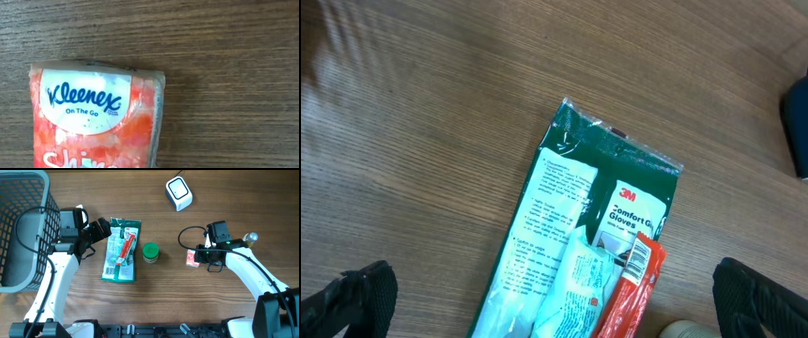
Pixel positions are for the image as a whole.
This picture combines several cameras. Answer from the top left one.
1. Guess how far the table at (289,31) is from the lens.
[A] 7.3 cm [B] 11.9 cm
[B] 11.9 cm
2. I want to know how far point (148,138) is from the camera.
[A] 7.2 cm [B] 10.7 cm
[B] 10.7 cm
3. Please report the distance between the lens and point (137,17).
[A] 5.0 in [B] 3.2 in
[A] 5.0 in
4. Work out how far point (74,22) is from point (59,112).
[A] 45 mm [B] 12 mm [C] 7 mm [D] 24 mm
[A] 45 mm
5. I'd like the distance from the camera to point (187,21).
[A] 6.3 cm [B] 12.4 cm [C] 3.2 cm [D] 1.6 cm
[B] 12.4 cm
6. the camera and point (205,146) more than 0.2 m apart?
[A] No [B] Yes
[A] No
